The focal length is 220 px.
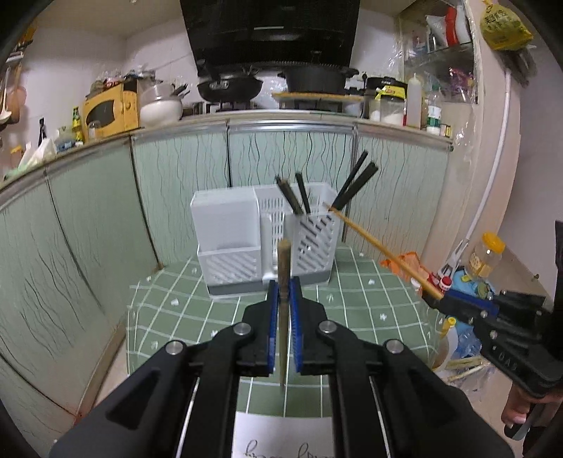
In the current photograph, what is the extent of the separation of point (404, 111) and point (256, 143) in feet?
1.981

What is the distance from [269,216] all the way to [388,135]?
60.8cm

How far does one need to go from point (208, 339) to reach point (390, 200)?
2.538 ft

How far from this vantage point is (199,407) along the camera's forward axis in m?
0.042

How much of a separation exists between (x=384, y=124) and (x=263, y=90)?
2.606ft

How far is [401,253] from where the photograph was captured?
0.888 metres

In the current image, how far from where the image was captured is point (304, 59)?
912 mm

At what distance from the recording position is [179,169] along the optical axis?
2.488 ft

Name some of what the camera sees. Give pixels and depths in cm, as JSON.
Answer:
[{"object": "white utensil holder", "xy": [264, 240], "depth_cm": 34.1}, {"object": "green checked table", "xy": [352, 309], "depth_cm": 36.4}, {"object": "wooden chopstick", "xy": [283, 282], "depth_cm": 11.1}]

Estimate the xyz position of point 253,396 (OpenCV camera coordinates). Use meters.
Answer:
(-0.037, 0.216, 0.228)

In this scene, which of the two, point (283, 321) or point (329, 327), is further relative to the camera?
point (283, 321)

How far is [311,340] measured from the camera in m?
0.072

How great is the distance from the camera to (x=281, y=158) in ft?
2.402

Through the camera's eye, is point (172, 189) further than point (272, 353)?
Yes

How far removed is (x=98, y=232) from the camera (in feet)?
1.893

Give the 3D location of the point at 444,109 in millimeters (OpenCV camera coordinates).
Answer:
(687, -528, 603)

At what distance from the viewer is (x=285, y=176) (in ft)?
2.508

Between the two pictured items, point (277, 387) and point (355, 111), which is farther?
point (355, 111)
